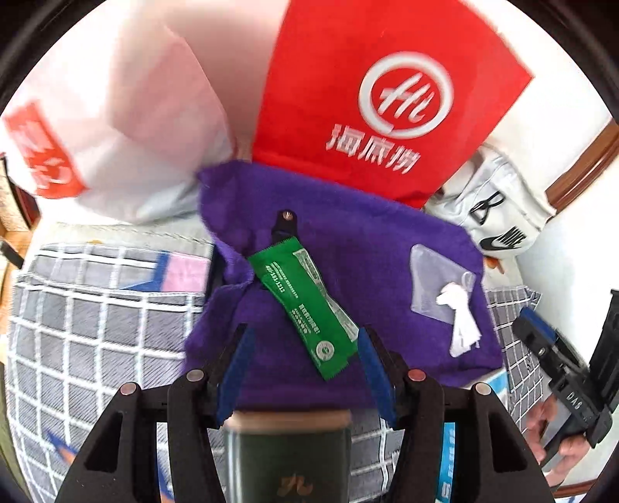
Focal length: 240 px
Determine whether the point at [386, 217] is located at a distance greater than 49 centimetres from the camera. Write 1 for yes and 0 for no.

0

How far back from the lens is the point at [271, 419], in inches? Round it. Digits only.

4

